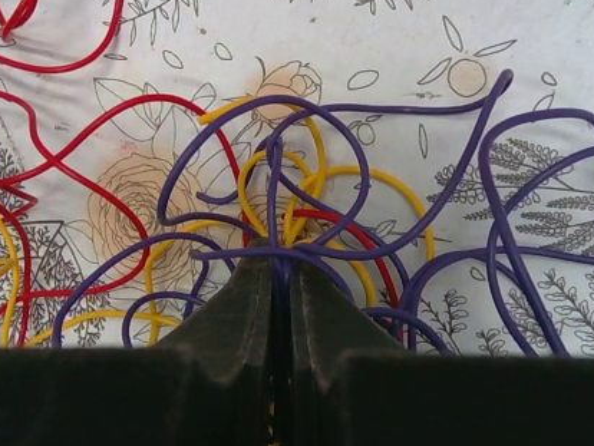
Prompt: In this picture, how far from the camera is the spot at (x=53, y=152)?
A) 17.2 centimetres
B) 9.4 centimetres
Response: A

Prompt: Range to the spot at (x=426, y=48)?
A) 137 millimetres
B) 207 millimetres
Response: A

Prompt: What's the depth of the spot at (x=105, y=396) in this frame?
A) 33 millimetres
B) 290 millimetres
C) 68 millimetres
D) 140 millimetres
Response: A

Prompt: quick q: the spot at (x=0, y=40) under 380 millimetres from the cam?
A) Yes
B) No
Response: A

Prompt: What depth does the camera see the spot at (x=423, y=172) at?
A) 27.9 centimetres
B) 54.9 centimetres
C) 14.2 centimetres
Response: C

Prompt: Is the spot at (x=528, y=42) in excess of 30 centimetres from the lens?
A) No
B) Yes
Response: A

